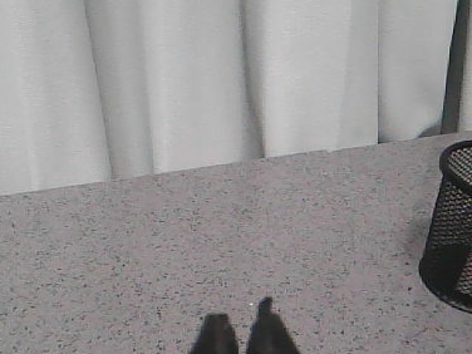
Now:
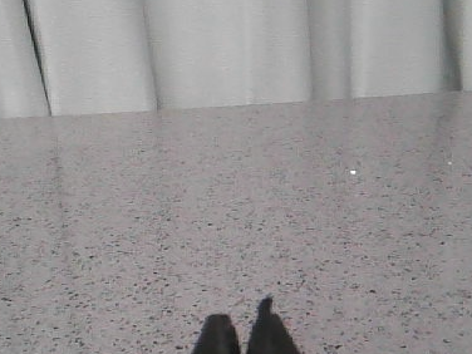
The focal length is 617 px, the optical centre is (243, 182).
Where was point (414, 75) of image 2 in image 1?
[217, 143]
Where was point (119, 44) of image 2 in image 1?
out of view
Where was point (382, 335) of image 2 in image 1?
out of view
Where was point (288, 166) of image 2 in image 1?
[80, 320]
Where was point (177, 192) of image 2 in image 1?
out of view
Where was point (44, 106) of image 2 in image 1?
out of view
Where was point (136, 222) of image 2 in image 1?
out of view
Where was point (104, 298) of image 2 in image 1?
out of view
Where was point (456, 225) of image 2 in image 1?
out of view
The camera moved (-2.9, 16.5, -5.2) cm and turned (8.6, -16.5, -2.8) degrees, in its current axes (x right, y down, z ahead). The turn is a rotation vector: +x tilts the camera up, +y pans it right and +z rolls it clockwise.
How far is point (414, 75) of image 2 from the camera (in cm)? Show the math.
Match in image 1: (217, 143)
Lens distortion: small
With the camera's turn undone = (217, 143) rotated by (-8.6, 16.5, 2.8) degrees = (398, 240)
Disparity in y = 240 − 75 = 165 px
Pixels from centre = 240 − 182 = 58 px
Depth = (focal length × move down − pixels from centre × move ahead) ÷ disparity = (617 × 16.5 − 58 × (-5.2)) ÷ 165 = (10180.5 − (-301.6)) ÷ 165 = 10482.1 ÷ 165 = 63.5 cm
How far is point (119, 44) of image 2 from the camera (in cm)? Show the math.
Match in image 1: out of view, so can't triangulate
Estimated depth ≈ 60.4 cm
